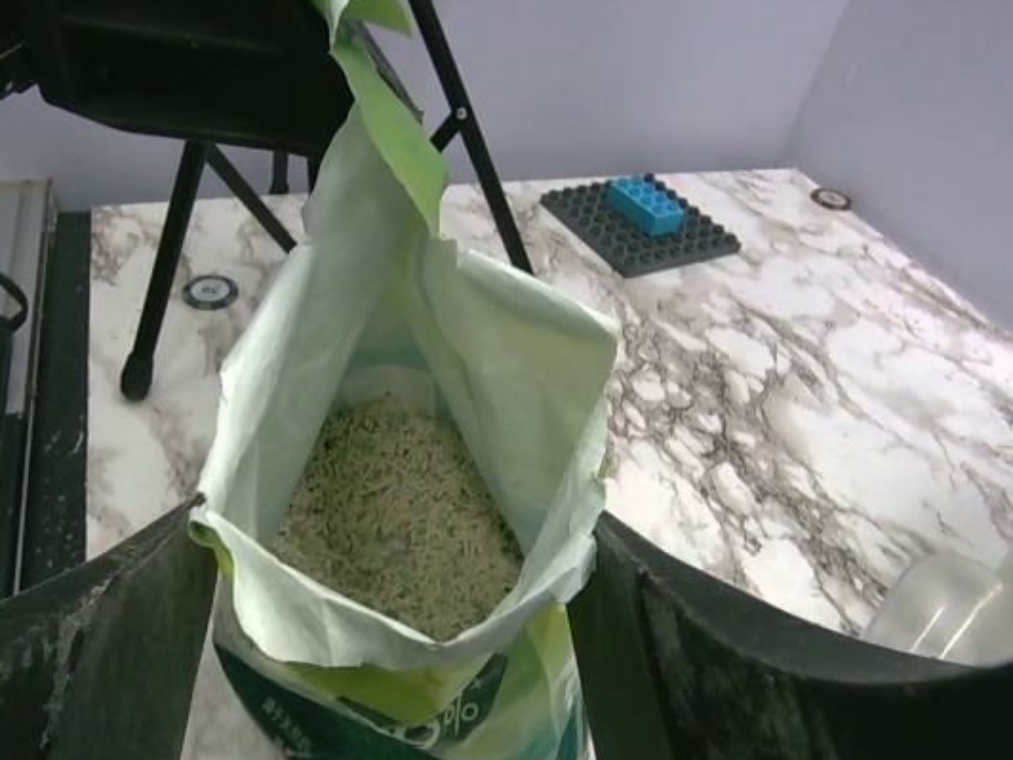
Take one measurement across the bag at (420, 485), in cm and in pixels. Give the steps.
Actual size ≈ 7.1 cm
Edges: (205, 469), (602, 499)
Size in the image = √((602 - 205)² + (499 - 469)²) = 398 px
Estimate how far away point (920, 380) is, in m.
0.548
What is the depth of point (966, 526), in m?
0.448
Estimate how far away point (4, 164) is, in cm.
61.2
